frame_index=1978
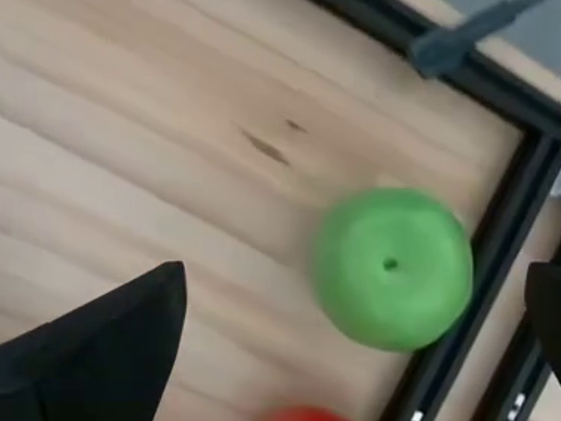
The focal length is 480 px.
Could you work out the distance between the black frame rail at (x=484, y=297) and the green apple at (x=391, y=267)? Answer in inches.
3.6
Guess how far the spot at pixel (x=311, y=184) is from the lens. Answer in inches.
10.9
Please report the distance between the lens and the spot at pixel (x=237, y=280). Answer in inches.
10.8
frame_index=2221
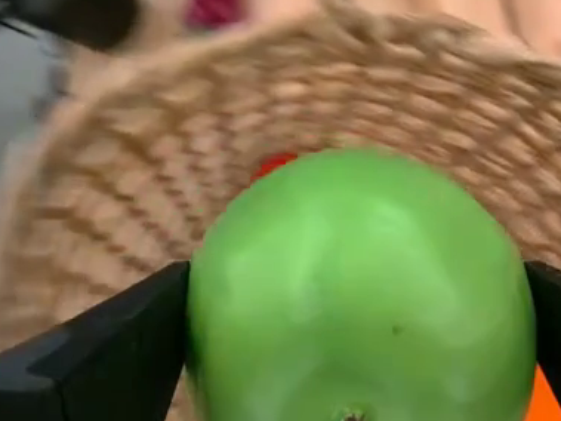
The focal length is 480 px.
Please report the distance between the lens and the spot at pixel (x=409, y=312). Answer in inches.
3.0
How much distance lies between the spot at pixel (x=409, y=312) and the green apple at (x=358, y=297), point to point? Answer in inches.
0.3
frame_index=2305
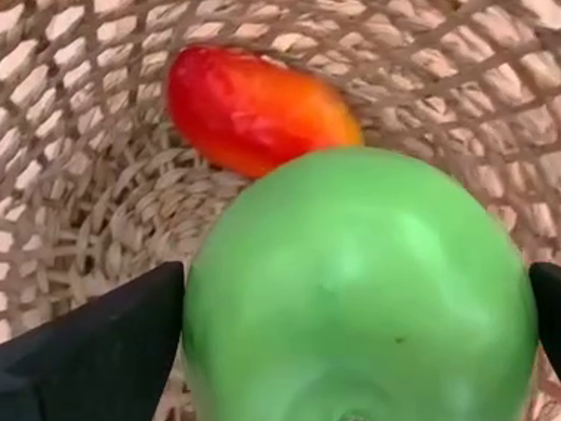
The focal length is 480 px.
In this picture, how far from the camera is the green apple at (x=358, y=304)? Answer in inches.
3.2
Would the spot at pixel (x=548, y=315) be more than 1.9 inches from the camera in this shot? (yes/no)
Yes
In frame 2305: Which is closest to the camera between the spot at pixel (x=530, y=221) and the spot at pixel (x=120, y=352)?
spot at pixel (x=120, y=352)
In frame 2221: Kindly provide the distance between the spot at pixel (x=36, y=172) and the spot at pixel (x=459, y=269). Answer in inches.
6.0
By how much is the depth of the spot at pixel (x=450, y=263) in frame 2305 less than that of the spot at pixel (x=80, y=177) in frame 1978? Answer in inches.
7.1
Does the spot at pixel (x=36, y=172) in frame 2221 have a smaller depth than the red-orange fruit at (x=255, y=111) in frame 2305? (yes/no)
Yes
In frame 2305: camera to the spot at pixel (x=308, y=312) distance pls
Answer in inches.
3.3
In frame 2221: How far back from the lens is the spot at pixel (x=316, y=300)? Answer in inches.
3.1
